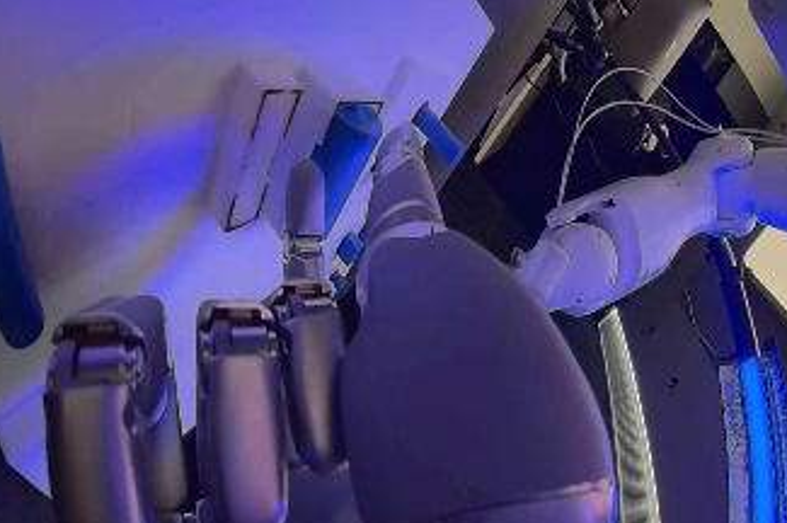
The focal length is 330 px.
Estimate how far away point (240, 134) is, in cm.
10.3
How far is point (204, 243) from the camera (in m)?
0.140
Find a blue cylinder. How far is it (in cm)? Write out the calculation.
Location: (357, 129)
Opposite edges: (313, 150), (360, 175)
Size in the image = sqrt((360 - 313)^2 + (175 - 150)^2) = 53 px
True size ≈ 2.2 cm
Depth = focal length * true size / size in the image = 330 * 2.2 / 53 = 13.7 cm
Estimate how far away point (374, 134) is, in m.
0.132
